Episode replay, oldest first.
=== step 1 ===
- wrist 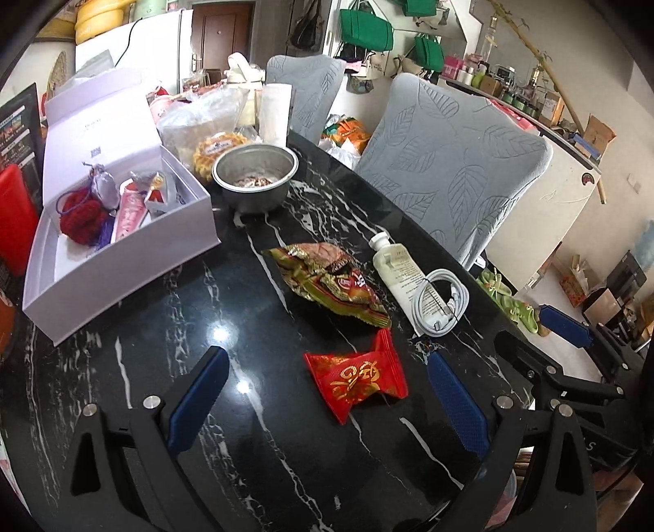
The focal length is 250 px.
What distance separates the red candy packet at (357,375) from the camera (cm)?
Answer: 14.3
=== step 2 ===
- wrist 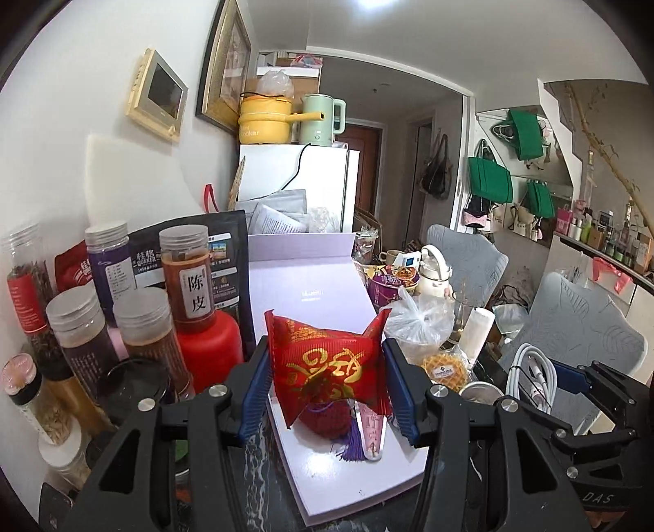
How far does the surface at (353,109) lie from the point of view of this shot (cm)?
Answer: 278.6
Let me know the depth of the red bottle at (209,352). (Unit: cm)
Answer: 25.6
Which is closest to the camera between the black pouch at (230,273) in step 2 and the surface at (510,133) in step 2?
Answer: black pouch at (230,273) in step 2
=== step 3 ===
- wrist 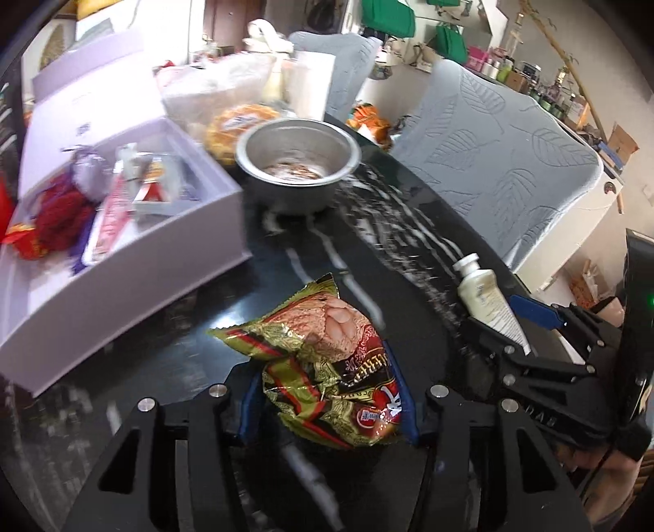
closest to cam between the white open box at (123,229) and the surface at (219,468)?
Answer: surface at (219,468)
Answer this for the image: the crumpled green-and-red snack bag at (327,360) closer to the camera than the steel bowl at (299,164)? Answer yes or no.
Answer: yes
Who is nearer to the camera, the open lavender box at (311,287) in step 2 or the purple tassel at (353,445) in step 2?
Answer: purple tassel
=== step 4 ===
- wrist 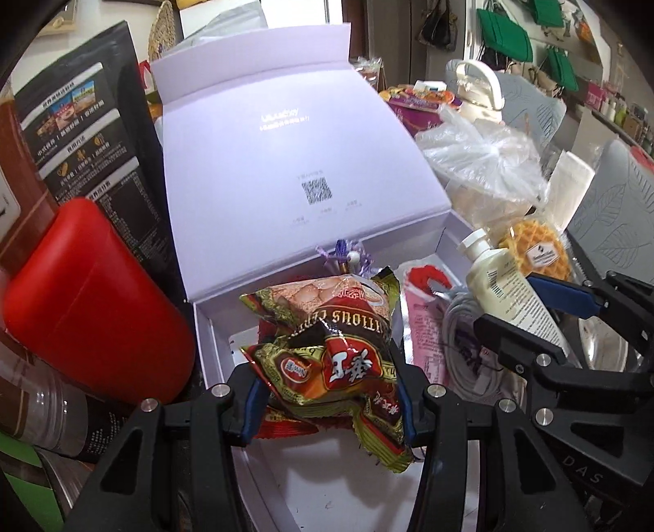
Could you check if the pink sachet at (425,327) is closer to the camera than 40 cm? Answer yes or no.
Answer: yes
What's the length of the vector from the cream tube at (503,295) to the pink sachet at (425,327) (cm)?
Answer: 7.3
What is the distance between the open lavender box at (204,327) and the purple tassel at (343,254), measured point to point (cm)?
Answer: 10.2
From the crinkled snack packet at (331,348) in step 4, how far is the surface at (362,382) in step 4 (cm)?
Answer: 1.5
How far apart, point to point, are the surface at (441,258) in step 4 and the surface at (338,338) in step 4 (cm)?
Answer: 18.9
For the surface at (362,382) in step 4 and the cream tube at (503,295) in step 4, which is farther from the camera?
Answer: cream tube at (503,295) in step 4
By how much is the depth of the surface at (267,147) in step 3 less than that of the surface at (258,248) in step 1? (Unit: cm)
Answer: 4.0
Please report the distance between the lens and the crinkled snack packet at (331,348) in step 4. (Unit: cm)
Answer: 7.4
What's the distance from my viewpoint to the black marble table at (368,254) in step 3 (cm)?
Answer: 19.7
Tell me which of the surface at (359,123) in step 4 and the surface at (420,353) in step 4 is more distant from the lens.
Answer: surface at (359,123) in step 4
